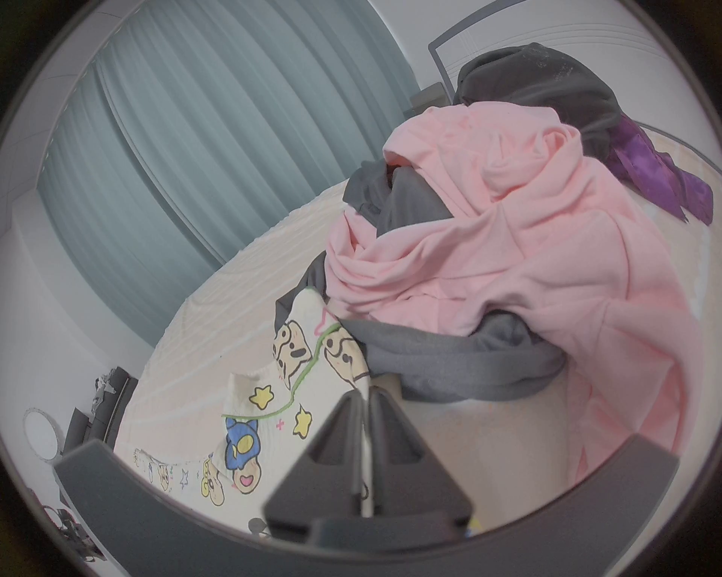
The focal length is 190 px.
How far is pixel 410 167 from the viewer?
4.62 inches

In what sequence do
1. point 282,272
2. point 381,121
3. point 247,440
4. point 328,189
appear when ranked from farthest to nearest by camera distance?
point 381,121 → point 328,189 → point 282,272 → point 247,440

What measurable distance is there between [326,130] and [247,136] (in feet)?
1.50

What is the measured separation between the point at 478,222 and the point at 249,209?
131.6 centimetres

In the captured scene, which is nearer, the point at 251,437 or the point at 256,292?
the point at 251,437

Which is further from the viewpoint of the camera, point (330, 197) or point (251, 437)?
point (330, 197)

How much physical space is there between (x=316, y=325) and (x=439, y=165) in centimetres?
11.7

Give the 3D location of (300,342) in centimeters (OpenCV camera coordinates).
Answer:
(-3.9, 3.5, 12.1)

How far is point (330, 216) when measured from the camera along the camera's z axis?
0.44m

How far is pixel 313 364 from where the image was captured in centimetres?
11.3

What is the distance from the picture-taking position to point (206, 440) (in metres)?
0.14

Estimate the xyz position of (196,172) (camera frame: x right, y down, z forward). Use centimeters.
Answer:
(-99.4, -70.7, 84.7)

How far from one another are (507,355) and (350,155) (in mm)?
1256

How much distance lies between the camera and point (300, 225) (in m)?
0.54

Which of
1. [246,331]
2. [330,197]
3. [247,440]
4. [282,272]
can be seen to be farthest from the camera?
[330,197]

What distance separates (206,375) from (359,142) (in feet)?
4.12

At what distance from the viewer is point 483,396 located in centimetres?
6.8

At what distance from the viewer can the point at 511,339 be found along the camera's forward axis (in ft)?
0.22

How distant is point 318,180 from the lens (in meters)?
1.05

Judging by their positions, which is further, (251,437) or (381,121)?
(381,121)

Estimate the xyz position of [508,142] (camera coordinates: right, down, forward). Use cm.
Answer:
(7.0, -6.9, 6.4)

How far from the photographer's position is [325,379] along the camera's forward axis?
0.10m
